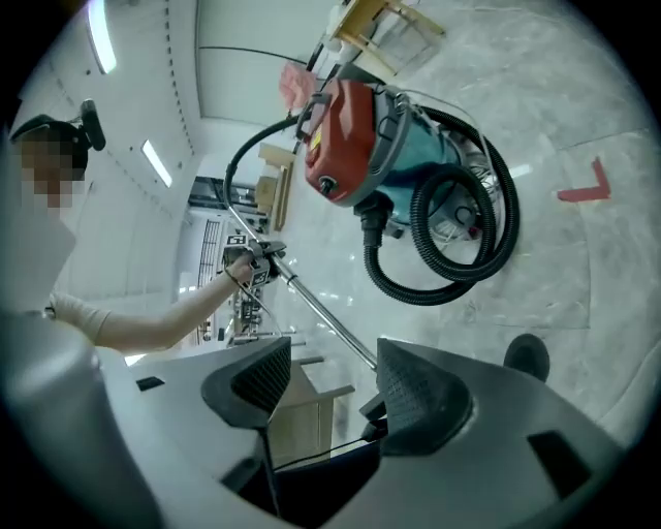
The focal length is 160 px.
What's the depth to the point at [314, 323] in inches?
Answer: about 53 inches
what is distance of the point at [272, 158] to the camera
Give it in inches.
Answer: about 143 inches
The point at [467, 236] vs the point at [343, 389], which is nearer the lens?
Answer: the point at [467, 236]
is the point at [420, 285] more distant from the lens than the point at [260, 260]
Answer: yes
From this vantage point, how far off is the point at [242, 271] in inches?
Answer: about 14 inches
